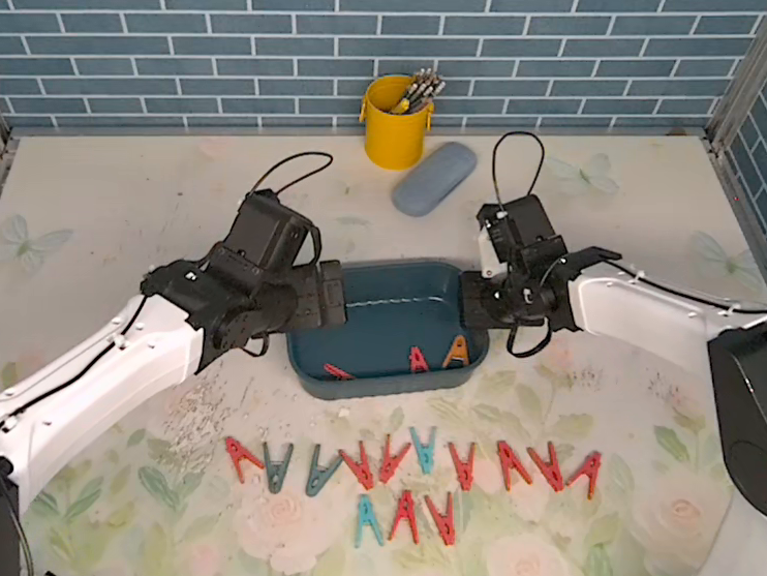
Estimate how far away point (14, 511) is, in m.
0.432
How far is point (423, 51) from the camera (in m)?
1.146
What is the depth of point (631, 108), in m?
1.242
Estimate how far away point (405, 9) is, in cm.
108.8
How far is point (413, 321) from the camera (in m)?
1.025
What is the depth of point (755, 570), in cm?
57.5
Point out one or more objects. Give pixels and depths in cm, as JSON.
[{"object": "yellow metal bucket", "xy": [395, 133], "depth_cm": 114.2}, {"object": "pens in bucket", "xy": [426, 86], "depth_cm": 105.9}]
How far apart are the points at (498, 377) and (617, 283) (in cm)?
33.8
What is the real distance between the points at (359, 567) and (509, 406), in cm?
26.3
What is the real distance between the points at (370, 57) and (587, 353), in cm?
52.7
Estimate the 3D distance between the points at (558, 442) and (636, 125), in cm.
59.7
